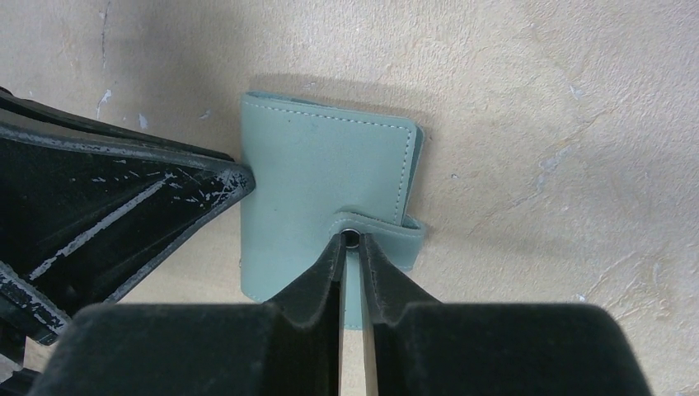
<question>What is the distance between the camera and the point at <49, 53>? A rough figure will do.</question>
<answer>It's 7 inches away.</answer>
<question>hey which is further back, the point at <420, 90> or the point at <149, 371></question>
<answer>That's the point at <420, 90>.</answer>
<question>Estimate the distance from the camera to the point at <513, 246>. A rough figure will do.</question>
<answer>Maybe 6 inches.</answer>
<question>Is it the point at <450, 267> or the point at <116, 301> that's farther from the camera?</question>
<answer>The point at <450, 267> is deeper.</answer>
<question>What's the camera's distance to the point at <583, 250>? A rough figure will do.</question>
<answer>Somewhere near 6 inches.</answer>
